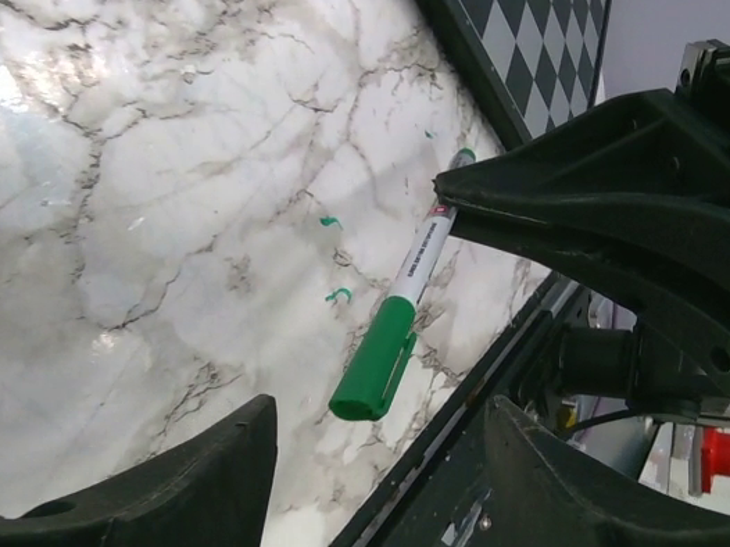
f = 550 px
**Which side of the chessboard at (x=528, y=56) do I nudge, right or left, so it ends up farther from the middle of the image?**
Left.

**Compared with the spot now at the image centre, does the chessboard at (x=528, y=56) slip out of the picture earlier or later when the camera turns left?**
Earlier.

